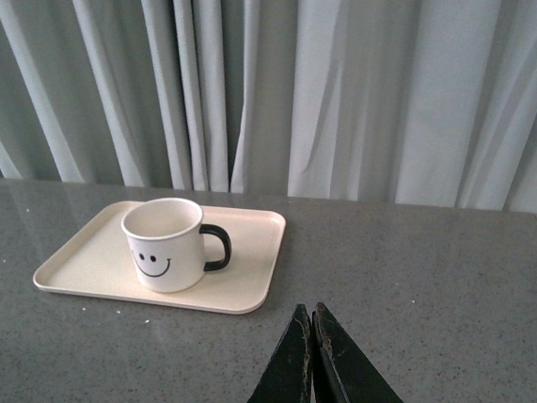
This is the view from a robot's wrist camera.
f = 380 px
Is the mug farther from the right or left edge of the photo? Answer in JSON. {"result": "right"}
To drop the mug out of the shot soonest, which way should the camera pan, left or right? Answer in JSON. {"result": "right"}
